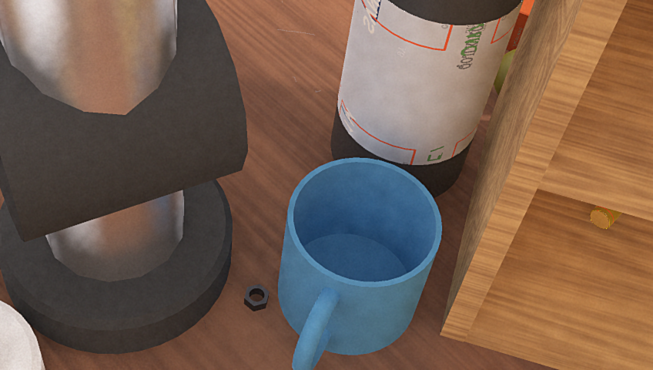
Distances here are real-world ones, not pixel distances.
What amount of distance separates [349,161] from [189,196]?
96 mm

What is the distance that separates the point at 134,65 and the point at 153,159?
0.158 feet

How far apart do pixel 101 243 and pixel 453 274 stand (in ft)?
0.700

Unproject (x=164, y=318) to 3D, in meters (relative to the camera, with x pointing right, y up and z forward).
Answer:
(-0.085, -0.070, 0.512)

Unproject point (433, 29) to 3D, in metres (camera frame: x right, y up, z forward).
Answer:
(0.054, 0.078, 0.491)

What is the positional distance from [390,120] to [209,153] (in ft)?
0.466

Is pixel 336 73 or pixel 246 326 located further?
pixel 336 73

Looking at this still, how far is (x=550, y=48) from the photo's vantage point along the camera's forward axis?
16.34 inches

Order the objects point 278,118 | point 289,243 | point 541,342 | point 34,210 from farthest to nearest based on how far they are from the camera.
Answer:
point 278,118, point 541,342, point 289,243, point 34,210

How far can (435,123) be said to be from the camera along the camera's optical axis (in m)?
0.549

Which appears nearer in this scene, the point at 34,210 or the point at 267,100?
the point at 34,210

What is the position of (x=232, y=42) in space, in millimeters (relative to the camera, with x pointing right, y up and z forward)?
(-65, 99, 678)

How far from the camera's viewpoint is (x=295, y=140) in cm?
63.2

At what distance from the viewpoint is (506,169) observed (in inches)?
17.81

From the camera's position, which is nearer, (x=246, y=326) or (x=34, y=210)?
(x=34, y=210)

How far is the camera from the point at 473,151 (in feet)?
2.108

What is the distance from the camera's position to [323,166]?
527 mm

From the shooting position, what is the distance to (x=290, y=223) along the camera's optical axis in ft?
1.650

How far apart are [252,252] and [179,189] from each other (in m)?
0.125

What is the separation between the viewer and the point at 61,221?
435 millimetres

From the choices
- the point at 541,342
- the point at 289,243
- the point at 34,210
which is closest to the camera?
the point at 34,210

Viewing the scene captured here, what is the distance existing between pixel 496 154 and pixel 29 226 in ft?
0.810

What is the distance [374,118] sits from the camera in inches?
21.98
